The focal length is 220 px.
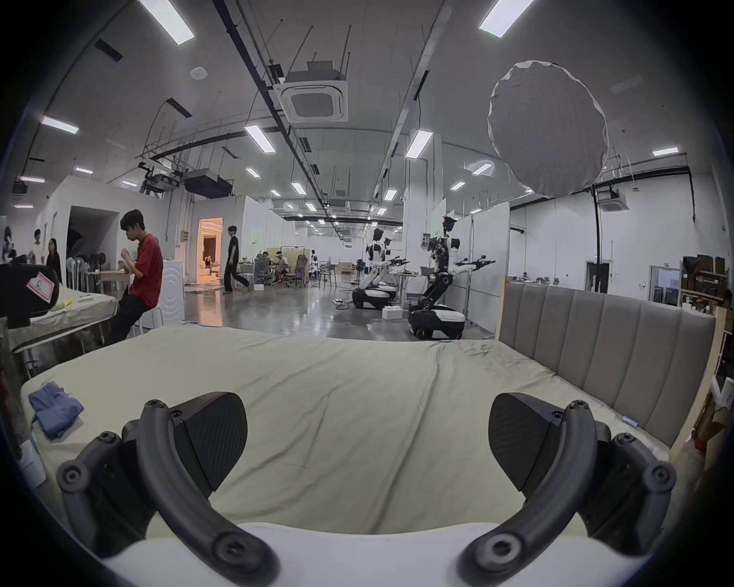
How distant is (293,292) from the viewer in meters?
5.963

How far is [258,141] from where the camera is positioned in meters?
3.513

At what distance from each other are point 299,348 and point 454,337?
7.081 feet

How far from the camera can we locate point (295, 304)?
4400 mm

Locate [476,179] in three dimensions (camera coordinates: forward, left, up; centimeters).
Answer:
(668.5, -406.7, 426.8)

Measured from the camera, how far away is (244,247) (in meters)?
6.347

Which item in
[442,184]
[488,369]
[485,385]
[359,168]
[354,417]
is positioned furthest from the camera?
[359,168]

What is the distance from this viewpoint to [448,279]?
8.578 ft

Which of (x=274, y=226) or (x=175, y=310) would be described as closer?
(x=175, y=310)

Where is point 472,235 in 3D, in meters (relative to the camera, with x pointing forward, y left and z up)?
(3.267, -1.762, 0.981)

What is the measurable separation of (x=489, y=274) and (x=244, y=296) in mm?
5262

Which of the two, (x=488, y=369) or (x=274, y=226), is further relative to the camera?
(x=274, y=226)

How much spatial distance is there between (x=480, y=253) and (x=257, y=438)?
3.444 m

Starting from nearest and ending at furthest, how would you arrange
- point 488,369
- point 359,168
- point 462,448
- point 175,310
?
point 462,448, point 488,369, point 175,310, point 359,168

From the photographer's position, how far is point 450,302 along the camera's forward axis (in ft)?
13.377

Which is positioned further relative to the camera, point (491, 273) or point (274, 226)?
point (274, 226)

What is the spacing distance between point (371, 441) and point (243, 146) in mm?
8172

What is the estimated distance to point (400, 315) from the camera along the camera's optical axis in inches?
140.71

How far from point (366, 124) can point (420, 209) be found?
3173 mm

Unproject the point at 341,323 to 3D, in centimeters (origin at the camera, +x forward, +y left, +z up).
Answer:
(322.7, 37.2, -43.5)

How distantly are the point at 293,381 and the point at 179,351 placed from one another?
0.559 m

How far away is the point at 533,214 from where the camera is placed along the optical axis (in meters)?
5.958

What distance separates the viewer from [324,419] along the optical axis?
18.31 inches
